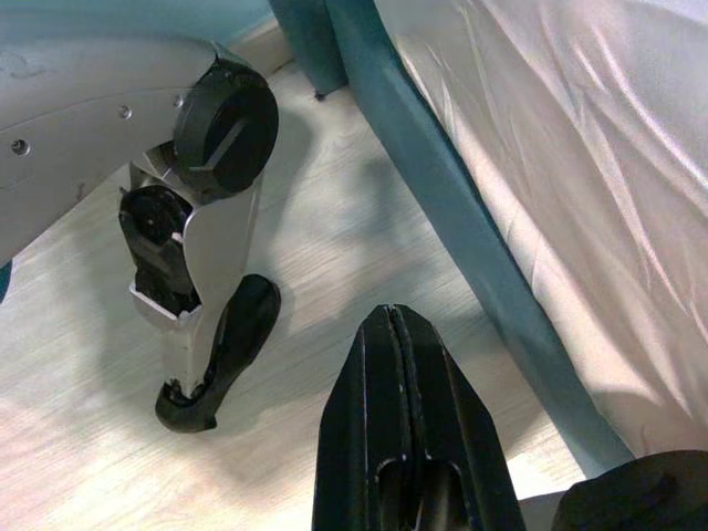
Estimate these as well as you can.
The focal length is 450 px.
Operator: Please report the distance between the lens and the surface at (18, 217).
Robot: 7.4 inches
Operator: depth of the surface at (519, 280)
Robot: 12.6 inches
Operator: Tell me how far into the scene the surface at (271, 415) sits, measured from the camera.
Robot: 22.0 inches
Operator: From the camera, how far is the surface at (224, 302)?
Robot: 15.8 inches
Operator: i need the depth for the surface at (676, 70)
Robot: 4.5 inches
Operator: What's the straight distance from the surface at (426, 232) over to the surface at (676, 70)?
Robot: 17.7 inches
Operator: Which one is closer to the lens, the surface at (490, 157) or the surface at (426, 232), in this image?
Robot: the surface at (490, 157)
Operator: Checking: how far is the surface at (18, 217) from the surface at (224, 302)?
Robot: 8.7 inches
